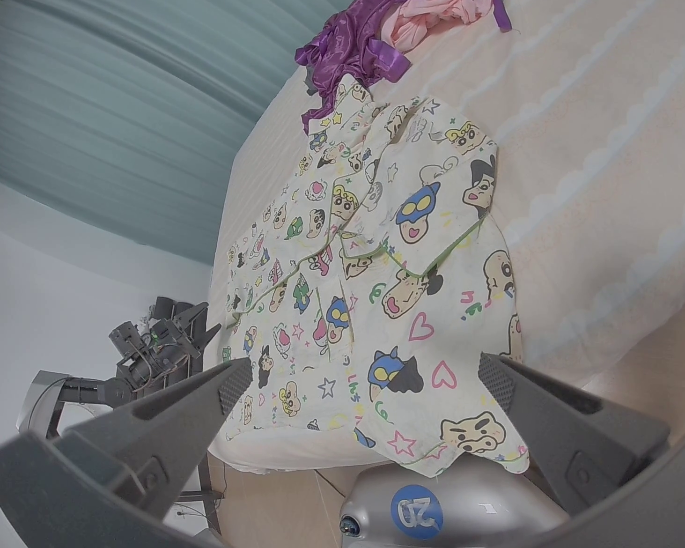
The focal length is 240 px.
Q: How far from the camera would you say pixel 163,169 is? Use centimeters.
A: 147.8cm
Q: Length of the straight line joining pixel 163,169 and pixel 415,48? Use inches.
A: 76.2in
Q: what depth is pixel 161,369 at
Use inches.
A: 15.9in
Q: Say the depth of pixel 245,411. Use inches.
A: 14.8in
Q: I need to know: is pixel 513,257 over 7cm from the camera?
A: Yes
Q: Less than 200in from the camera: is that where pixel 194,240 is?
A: Yes
